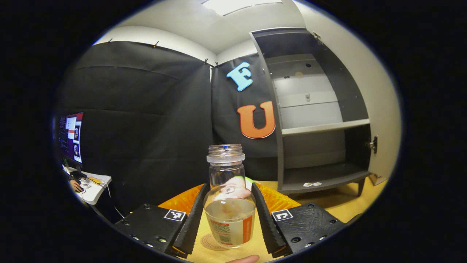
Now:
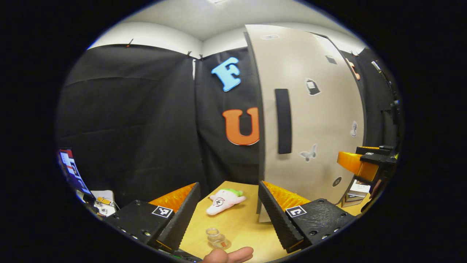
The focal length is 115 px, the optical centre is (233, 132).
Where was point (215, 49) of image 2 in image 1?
[229, 58]
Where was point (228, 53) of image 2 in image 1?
[240, 60]
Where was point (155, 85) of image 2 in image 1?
[176, 82]
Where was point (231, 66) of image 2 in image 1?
[244, 70]
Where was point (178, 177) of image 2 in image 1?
[187, 172]
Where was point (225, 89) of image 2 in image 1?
[239, 89]
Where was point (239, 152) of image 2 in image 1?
[253, 146]
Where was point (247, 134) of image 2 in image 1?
[261, 127]
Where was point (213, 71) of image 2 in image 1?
[228, 75]
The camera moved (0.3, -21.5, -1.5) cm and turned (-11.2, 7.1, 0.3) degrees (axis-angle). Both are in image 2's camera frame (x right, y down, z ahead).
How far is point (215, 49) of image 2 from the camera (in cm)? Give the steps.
In image 1: (229, 58)
Lens distortion: too large to triangulate
Estimated depth ≈ 86.2 cm
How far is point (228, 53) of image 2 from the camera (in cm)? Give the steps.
In image 1: (240, 60)
Lens distortion: too large to triangulate
Estimated depth ≈ 81.2 cm
